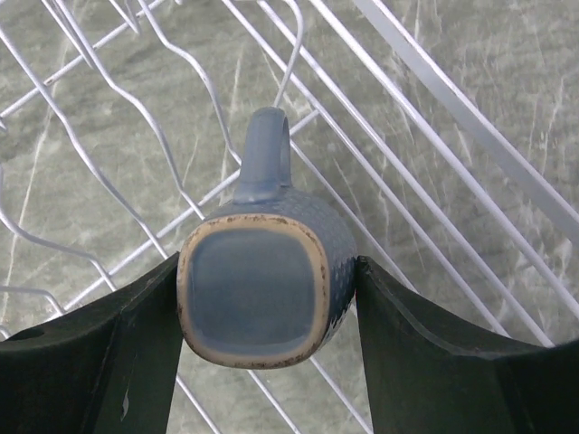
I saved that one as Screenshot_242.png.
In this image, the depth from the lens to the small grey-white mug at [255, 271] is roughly 4.2 in.
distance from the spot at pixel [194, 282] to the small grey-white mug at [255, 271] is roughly 0.7 in
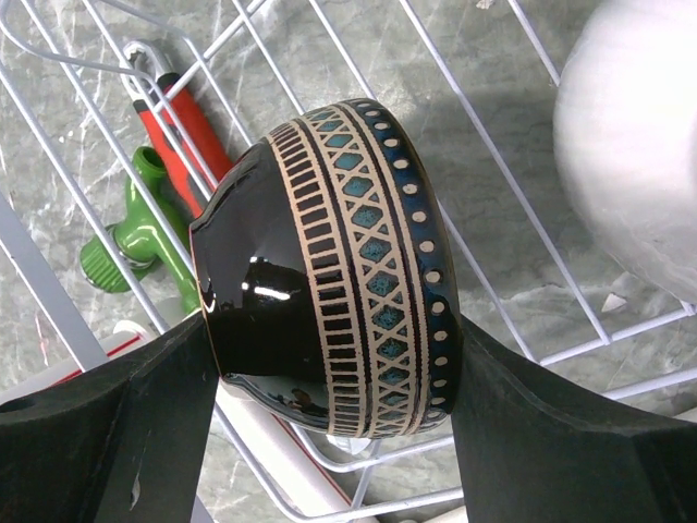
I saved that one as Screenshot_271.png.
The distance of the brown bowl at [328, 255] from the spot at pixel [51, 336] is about 14.6 in.
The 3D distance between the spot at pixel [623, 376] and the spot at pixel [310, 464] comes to 6.9 in.
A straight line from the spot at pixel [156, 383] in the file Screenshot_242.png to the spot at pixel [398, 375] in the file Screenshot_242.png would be 2.7 in long.
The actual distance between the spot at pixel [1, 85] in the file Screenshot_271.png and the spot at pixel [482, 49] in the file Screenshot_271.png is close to 12.5 in.
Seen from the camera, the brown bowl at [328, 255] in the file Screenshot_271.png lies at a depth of 4.3 in.
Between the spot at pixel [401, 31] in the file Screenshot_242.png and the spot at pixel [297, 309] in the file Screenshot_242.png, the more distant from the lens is the spot at pixel [401, 31] in the file Screenshot_242.png.
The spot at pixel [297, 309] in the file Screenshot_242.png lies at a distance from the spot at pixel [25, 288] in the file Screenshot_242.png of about 7.9 in.
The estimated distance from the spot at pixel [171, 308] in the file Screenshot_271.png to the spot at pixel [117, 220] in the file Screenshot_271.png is 2.7 in.
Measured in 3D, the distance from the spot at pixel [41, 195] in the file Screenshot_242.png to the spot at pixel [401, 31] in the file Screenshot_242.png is 9.5 in.
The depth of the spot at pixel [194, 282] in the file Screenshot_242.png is 4.3 in.
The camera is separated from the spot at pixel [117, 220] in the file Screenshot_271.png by 12.3 in.
